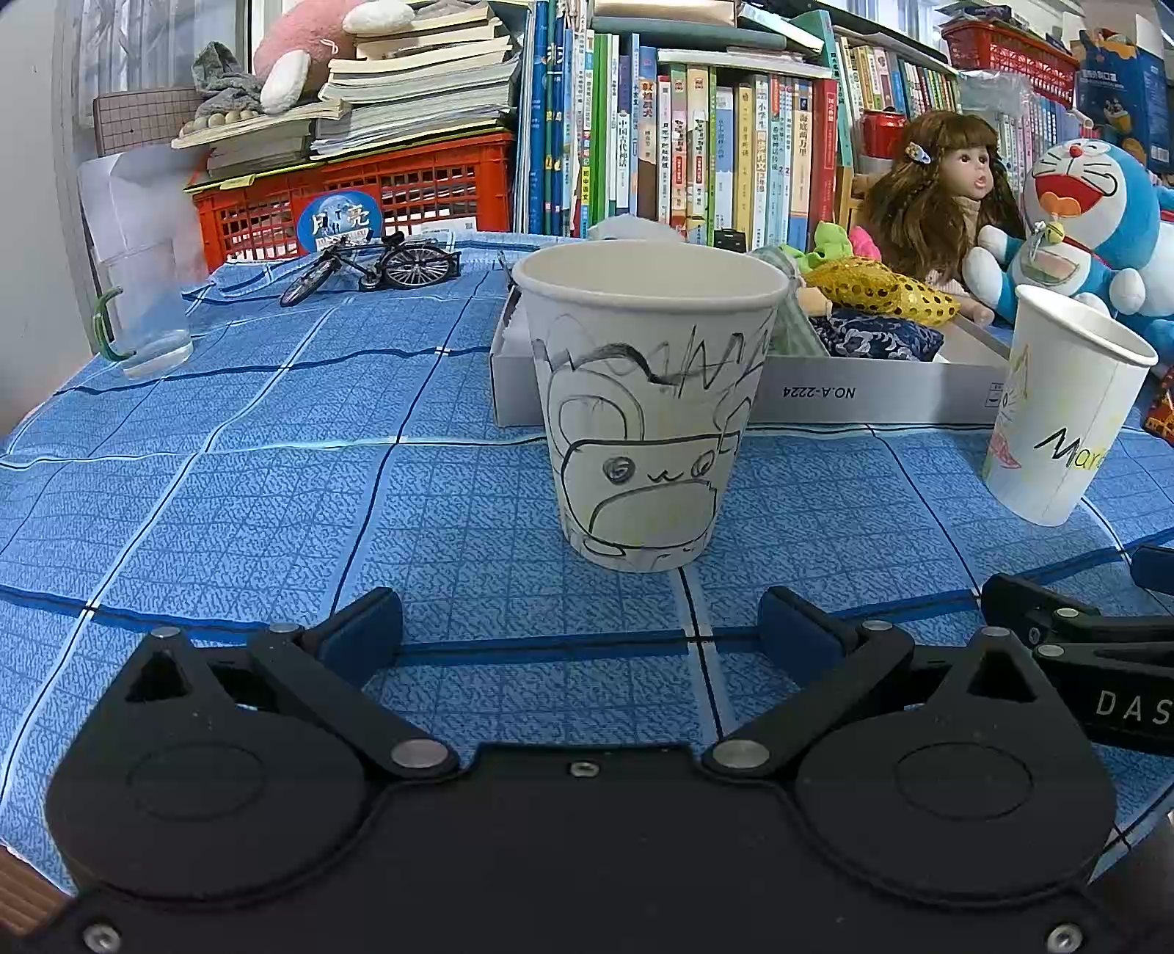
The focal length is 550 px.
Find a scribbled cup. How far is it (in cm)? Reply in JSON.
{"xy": [650, 339], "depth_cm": 12.3}
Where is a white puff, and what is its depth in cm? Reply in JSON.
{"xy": [287, 78], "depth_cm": 38.2}
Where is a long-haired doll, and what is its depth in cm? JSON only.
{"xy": [947, 187], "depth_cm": 43.1}
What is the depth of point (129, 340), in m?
0.309
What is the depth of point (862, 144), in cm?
50.8
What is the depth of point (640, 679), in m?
0.137
